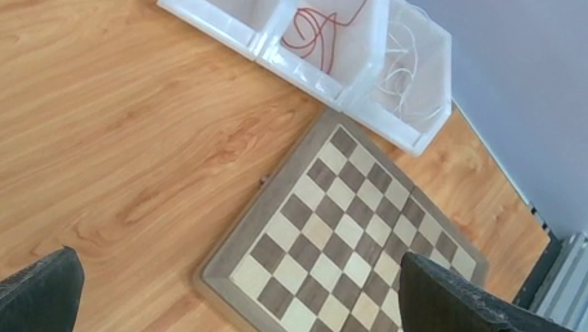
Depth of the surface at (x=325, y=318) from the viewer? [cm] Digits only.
53.3
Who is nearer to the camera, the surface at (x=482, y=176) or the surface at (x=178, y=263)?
surface at (x=178, y=263)
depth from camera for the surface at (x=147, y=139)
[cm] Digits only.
53.0
